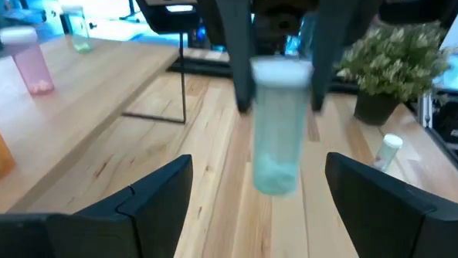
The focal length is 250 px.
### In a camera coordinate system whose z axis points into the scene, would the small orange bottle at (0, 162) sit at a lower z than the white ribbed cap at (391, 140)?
yes

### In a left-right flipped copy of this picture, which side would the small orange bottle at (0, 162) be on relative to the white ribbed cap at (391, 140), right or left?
right

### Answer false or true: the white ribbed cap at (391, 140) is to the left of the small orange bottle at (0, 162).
false

